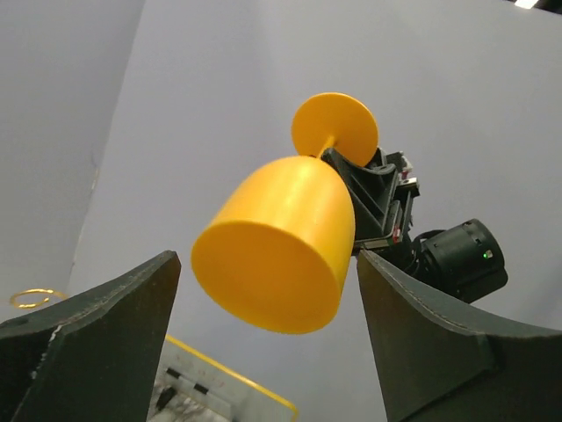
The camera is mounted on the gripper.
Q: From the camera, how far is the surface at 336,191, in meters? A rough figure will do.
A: 0.18 meters
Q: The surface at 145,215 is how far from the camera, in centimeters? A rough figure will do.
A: 80 centimeters
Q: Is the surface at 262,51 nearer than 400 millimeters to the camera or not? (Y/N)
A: N
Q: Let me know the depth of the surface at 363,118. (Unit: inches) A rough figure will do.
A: 11 inches
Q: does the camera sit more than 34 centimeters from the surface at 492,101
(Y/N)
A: Y
